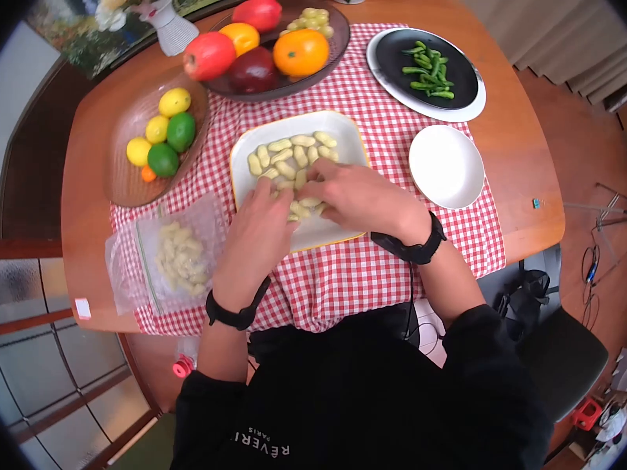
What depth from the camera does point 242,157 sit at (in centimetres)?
35.1

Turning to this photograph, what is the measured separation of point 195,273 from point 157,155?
0.219 meters

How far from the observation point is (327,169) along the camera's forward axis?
0.290 m

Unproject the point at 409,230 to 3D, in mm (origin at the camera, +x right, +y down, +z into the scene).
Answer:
(106, -5, 250)

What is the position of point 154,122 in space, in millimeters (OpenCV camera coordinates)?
(-288, -200, 327)

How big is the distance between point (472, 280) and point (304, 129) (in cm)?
34.8

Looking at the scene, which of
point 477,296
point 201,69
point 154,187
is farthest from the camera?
point 154,187

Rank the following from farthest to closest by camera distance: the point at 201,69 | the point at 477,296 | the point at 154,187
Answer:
the point at 154,187 > the point at 477,296 > the point at 201,69

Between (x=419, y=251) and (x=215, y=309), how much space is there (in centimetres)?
24.6

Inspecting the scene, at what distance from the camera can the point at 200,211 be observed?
36.9 centimetres

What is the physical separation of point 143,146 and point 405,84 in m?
0.488

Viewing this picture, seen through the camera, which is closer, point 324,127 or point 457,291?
point 457,291

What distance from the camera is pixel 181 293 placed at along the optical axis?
0.375 metres

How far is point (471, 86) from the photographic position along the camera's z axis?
0.324 meters

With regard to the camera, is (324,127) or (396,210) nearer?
(396,210)

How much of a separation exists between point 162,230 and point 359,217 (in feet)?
1.067

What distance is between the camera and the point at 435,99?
0.343 m

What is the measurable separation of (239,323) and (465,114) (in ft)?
1.646

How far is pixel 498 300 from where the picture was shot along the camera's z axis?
2.037 feet

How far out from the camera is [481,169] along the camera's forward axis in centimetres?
32.5

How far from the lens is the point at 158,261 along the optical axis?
36.2 centimetres

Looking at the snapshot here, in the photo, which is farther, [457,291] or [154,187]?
[154,187]

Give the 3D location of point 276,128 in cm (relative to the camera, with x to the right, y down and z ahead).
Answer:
(-5.9, -16.5, 34.6)
